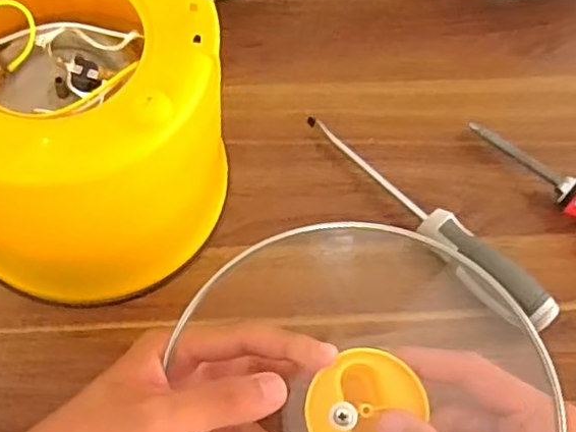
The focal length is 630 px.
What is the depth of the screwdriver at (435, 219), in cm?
37.8
